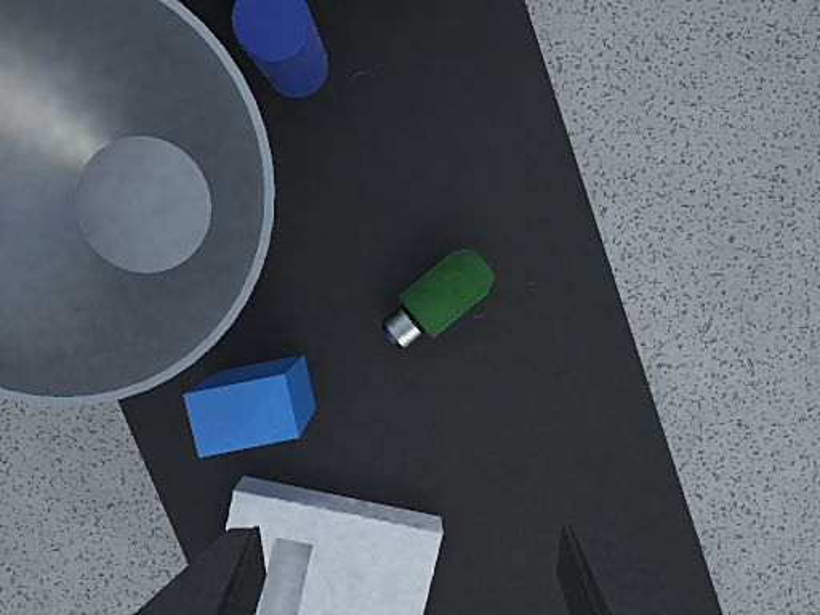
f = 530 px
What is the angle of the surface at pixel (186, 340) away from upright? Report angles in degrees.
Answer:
25
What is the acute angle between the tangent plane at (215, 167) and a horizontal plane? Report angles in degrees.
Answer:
48
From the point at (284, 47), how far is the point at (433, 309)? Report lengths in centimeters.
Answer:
10.8
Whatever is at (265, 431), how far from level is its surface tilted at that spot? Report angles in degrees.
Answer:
0
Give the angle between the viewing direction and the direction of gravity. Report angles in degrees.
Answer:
6
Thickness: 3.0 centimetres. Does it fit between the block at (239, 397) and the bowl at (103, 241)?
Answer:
no
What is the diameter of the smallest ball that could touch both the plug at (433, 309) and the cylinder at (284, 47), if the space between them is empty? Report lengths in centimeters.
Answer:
8.8
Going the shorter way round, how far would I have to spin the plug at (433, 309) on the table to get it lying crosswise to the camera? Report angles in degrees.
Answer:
39
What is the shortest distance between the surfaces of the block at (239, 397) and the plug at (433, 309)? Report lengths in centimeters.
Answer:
3.8
